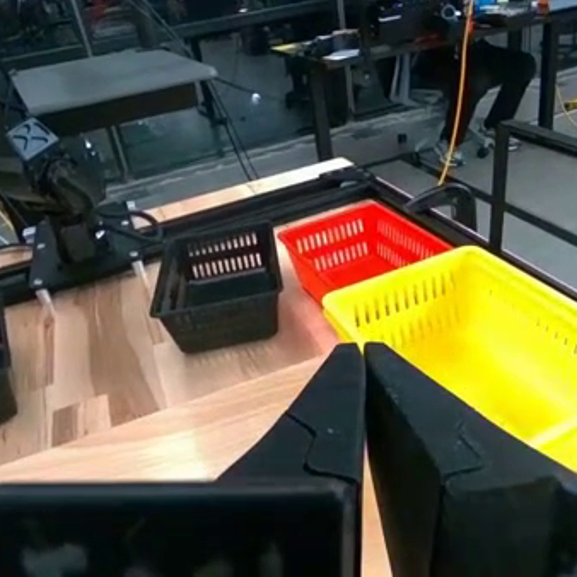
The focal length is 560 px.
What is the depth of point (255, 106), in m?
3.550
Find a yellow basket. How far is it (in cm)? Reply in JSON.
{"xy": [553, 373], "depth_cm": 32.5}
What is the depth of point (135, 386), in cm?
46.3
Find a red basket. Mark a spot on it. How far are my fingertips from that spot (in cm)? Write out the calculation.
Where the fingertips would meet: pixel (368, 364), depth ≈ 10.9 cm
Red basket: pixel (361, 243), depth ≈ 58.8 cm
Forward = object depth − fingertip depth = 58.8 − 10.9 = 47.9 cm
Right of the fingertips ≈ 3.8 cm
Down from the fingertips ≈ -4.6 cm
Distance = √(forward² + right² + down²) = √(47.9² + 3.8² + (-4.6)²) = 48.3 cm
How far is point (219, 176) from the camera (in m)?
3.382
